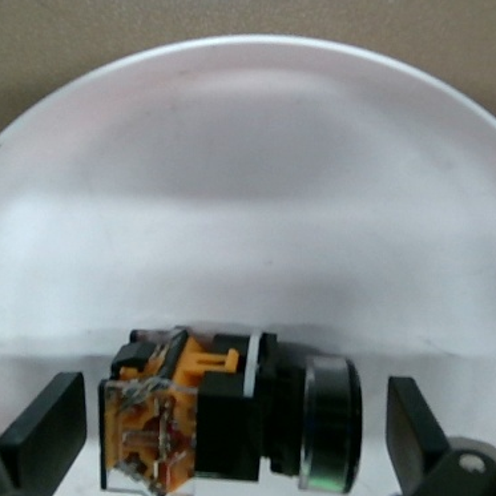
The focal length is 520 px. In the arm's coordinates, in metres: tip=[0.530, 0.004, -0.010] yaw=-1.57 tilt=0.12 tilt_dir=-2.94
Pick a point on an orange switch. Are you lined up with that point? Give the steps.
Orange switch: pixel (225, 426)
Where the gripper would land: (240, 389)
Error right in the picture ≈ -0.002 m
Error up in the picture ≈ 0.012 m (measured in the arm's xy plane; from this camera angle, the point appears below the landing spot)
Picture right, in the arm's axes = (cos(yaw), sin(yaw)) = (cos(-1.57), sin(-1.57)) = (0.001, -1.000)
Picture up, in the arm's axes = (-sin(yaw), cos(yaw)) = (1.000, 0.001)
Move = error right · picture right + error up · picture up = -0.002 · (0.001, -1.000) + 0.012 · (1.000, 0.001) = (0.012, 0.002) m
New position = tip + move = (0.530, 0.004) + (0.012, 0.002) = (0.542, 0.006) m
Length of the move = √(0.012² + 0.002²) = 0.012 m
Lined up (within 0.02 m)? 0.012 < 0.02, so yes
